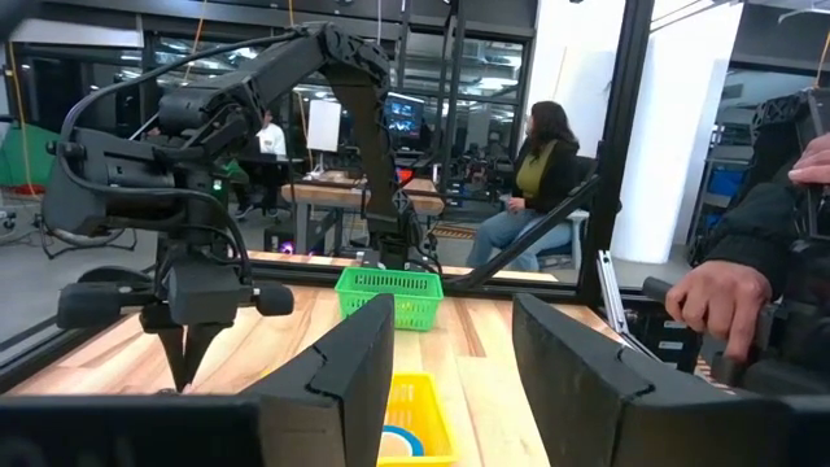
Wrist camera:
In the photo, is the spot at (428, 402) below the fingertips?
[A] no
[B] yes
B
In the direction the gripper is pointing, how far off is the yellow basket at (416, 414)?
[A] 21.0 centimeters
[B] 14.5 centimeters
A
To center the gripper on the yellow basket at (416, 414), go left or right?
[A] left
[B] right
A
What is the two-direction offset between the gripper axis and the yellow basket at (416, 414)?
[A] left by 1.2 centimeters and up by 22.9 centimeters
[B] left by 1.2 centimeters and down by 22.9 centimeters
B
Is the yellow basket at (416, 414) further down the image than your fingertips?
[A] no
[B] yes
B
